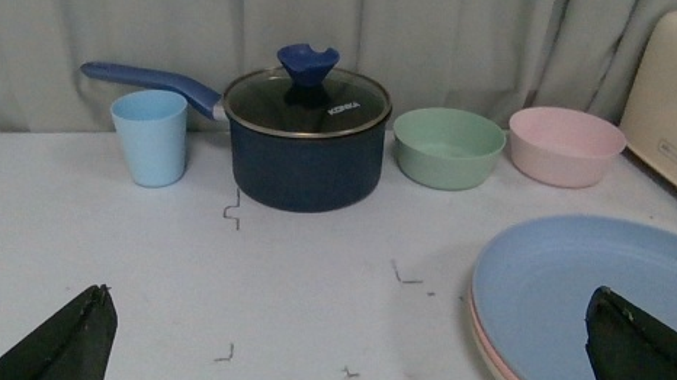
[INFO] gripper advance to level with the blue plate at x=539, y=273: 0.292 metres.
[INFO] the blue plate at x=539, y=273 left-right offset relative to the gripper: 0.201 metres right.
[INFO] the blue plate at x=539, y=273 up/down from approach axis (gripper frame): 0.244 metres down.
